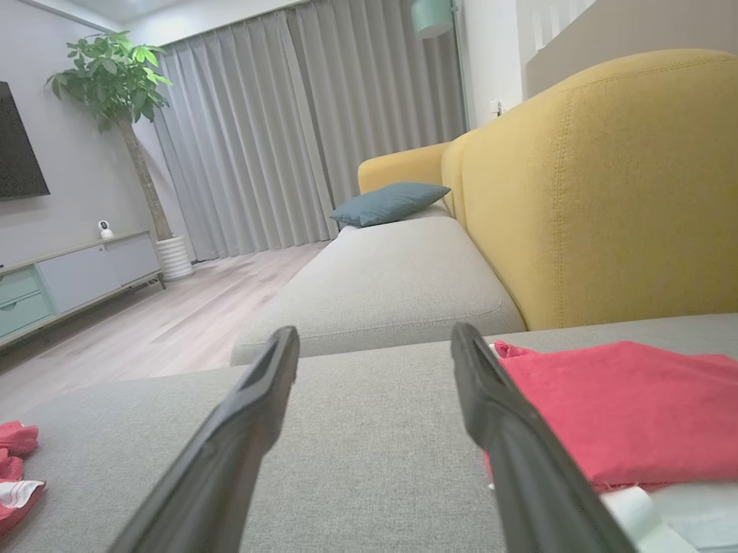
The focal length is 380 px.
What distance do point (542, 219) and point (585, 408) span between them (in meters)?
0.379

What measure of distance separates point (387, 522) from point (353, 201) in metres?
1.835

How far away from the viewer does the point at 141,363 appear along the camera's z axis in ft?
5.314

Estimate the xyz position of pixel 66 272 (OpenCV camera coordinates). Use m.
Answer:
(-1.858, -0.027, 2.301)

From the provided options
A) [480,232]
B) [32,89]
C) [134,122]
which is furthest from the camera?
[134,122]

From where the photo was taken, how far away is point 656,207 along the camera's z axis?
0.493 m

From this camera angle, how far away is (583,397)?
0.247 m

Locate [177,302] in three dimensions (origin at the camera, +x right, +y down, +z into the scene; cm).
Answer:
(-131.1, 17.7, 258.0)

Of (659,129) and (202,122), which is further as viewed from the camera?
(202,122)

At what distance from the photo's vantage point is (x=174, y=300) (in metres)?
2.635

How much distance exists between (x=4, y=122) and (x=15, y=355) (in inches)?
56.81

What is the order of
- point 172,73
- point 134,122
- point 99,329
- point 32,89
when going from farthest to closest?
point 172,73 → point 134,122 → point 32,89 → point 99,329

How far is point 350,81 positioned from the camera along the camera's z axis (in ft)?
11.807

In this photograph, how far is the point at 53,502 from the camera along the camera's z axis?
11.95 inches

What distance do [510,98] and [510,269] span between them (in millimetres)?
1486

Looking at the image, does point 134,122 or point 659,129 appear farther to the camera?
point 134,122

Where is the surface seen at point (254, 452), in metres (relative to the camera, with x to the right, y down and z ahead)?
(-0.023, 0.035, 0.074)

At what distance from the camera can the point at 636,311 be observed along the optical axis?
0.535 meters

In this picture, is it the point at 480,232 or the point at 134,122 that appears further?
the point at 134,122

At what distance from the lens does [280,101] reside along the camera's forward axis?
12.050ft

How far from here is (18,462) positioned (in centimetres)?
35.4

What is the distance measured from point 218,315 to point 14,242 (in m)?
1.457

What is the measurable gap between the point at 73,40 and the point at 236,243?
2066 mm
